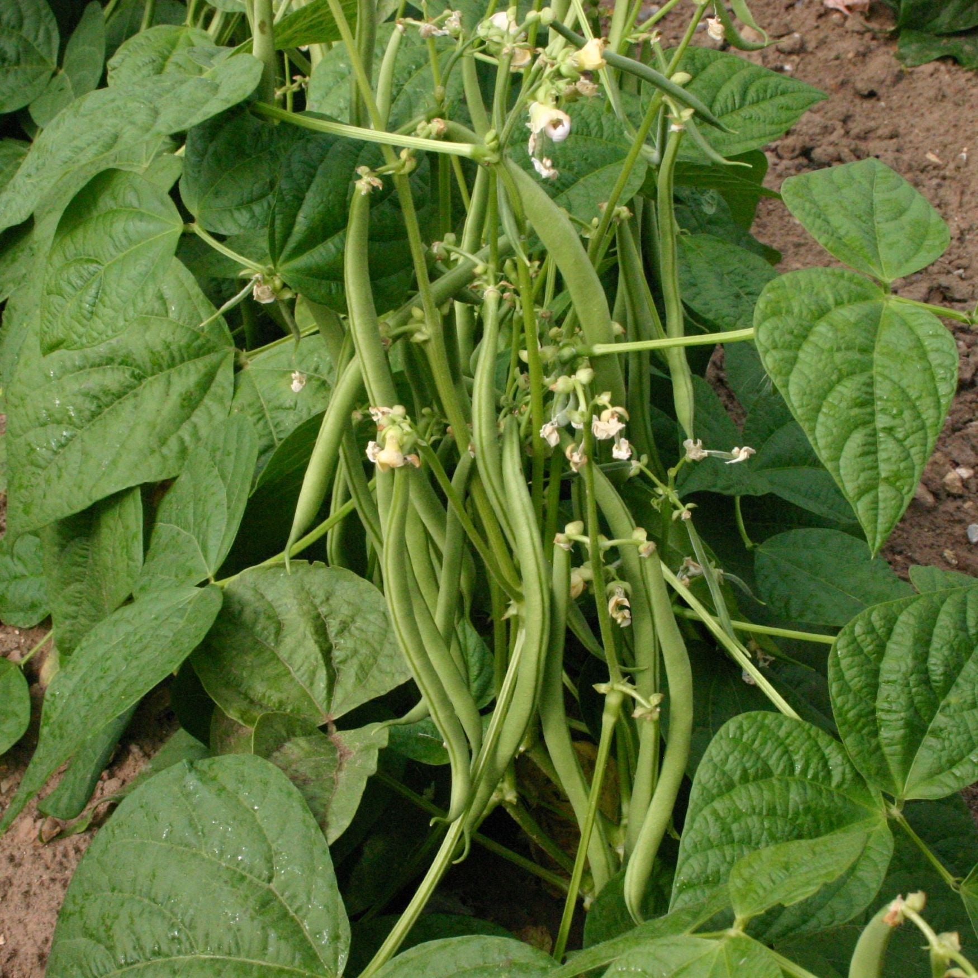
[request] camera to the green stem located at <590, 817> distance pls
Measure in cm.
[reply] 54.2 cm.
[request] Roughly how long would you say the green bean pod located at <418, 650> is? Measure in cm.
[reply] 12.6 cm.
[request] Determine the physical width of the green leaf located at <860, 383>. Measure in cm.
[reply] 6.0 cm.
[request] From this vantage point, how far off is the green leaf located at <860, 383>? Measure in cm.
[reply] 50.2 cm.
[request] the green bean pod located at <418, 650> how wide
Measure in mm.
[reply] 9 mm.
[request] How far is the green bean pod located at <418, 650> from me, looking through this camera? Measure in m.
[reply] 0.533 m.
